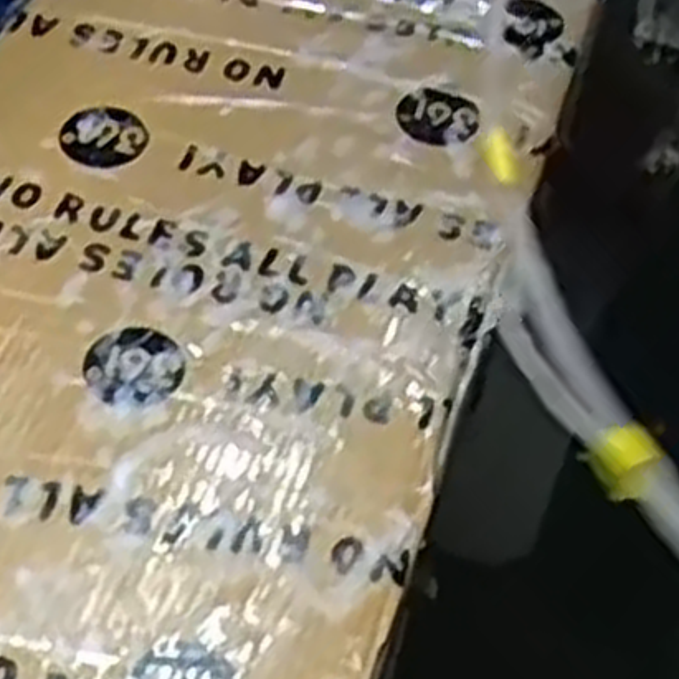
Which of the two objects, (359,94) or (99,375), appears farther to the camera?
(359,94)

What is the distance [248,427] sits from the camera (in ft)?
1.432

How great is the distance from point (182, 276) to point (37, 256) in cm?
5.4

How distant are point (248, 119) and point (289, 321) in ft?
0.329

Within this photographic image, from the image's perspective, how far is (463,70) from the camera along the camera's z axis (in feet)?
1.773

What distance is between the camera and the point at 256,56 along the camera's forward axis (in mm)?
544

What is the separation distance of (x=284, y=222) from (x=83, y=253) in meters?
0.075

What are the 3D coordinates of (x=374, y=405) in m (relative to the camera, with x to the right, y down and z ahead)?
(0.012, 0.022, 0.445)

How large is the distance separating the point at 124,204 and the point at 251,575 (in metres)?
0.159

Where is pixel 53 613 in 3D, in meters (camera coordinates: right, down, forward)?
(-0.085, 0.082, 0.396)

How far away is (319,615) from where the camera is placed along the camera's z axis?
400mm

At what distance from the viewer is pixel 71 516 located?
0.415 m

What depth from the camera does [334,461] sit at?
1.411 feet

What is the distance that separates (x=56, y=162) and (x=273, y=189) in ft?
0.273

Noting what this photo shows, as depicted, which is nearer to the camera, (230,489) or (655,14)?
(230,489)

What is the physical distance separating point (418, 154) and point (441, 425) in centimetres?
12.7

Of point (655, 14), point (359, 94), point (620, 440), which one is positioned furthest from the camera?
point (655, 14)

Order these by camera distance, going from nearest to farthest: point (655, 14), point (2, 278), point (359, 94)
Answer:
1. point (2, 278)
2. point (359, 94)
3. point (655, 14)

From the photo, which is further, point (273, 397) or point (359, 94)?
point (359, 94)

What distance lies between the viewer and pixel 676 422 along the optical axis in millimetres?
1334

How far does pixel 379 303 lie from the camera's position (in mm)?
472

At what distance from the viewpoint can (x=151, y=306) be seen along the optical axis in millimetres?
465

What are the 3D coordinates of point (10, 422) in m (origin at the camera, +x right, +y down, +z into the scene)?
(-0.108, 0.027, 0.434)
